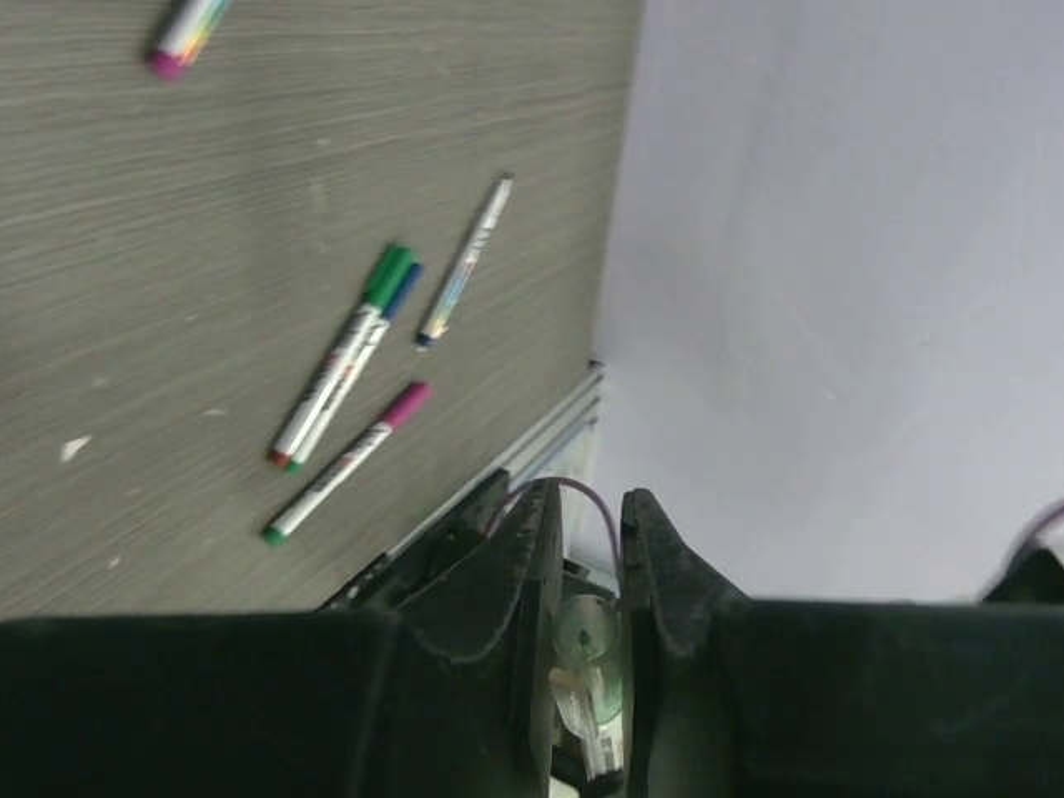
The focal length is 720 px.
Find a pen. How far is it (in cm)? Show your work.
Position in the image: (413, 394)
Opposite edges: (266, 542), (425, 384)
Span in the image = √((425 − 266)² + (542 − 384)²) = 224 px
Real span ≈ 13.9 cm
Depth = focal length × real span ÷ span in the image = 720 × 13.9 ÷ 224 = 44.7 cm
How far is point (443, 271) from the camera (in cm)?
46.5
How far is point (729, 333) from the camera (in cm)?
73.3
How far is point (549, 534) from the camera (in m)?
0.114
